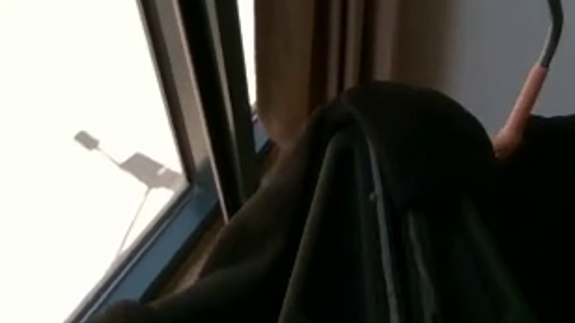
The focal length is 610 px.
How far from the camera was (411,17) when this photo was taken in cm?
139.3

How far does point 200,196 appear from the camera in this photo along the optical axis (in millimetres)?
1596

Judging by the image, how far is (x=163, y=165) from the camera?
4.887ft

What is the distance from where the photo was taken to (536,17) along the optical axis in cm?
123.7

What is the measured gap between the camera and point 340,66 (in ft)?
4.245

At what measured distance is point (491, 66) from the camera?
138.1cm

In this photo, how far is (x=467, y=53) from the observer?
4.562 feet

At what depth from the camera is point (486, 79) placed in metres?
1.415

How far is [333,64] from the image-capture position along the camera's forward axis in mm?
1276
